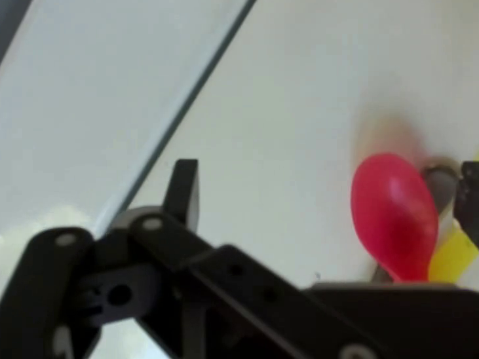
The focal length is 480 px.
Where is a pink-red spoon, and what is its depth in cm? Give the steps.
Location: (393, 209)
Opposite edges: (352, 217), (438, 217)
Size in pixels = 438 − 352 = 86 px
True size ≈ 3.4 cm
Depth = focal length × true size ÷ size in pixels = 480 × 3.4 ÷ 86 = 19.0 cm
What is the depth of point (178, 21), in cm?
20.3
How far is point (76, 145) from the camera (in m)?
0.225
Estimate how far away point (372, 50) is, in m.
0.196
